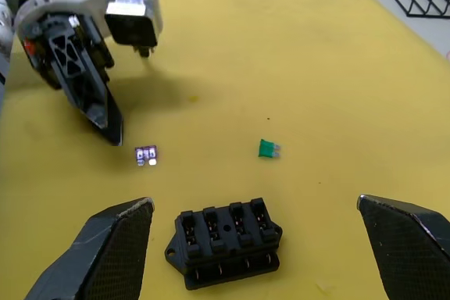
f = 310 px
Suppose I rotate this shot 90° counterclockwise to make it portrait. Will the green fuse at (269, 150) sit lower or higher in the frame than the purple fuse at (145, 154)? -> Higher.
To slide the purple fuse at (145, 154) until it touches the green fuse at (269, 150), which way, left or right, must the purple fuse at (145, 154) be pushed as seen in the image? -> Right.
